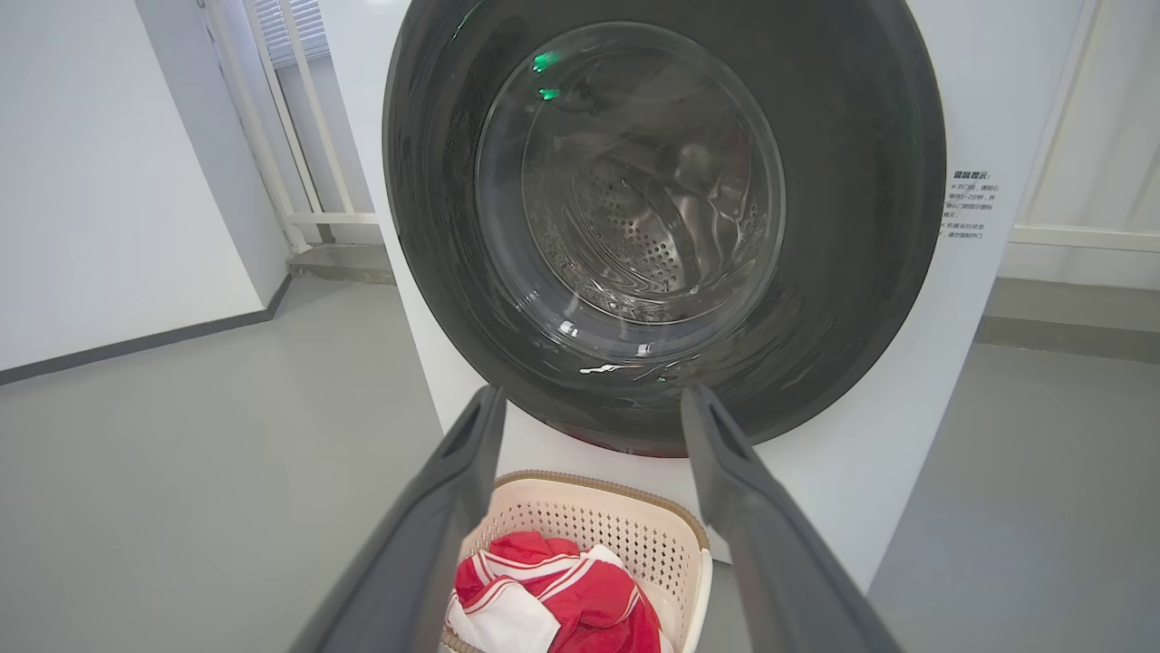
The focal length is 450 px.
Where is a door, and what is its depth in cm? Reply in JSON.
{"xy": [861, 181], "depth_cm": 27.3}
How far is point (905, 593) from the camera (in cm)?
50.3
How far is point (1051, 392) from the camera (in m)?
0.79
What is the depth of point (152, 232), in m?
1.24
